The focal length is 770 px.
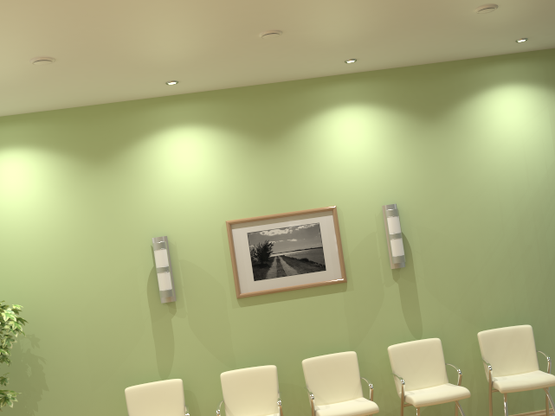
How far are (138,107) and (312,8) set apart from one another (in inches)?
97.3

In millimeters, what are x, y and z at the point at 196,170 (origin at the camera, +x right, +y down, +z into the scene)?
(-712, -328, 6886)

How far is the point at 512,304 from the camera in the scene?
692cm

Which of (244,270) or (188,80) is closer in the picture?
(188,80)

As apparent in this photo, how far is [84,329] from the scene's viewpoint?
676 centimetres

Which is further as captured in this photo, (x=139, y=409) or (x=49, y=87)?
(x=139, y=409)

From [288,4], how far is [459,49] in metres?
2.36

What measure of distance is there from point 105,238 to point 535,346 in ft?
12.8

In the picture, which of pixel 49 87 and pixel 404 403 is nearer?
pixel 49 87

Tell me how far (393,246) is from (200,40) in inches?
102

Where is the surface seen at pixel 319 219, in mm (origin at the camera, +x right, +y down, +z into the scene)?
(375, 102, 6899)

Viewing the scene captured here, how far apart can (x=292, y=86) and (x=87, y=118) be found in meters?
1.82

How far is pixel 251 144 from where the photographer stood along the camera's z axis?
6.92m

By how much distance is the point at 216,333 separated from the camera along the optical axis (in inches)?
268

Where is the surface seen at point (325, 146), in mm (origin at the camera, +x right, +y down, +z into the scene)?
(431, -553, 6942)

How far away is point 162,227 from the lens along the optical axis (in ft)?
22.4

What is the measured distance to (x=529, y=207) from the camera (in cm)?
698

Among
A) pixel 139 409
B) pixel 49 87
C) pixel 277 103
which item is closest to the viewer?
pixel 49 87

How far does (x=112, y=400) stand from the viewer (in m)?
6.73

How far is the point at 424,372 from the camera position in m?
6.64

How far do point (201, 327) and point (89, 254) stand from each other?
1.16 m

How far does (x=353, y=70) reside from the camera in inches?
271

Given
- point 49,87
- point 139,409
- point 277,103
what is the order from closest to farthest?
point 49,87 → point 139,409 → point 277,103
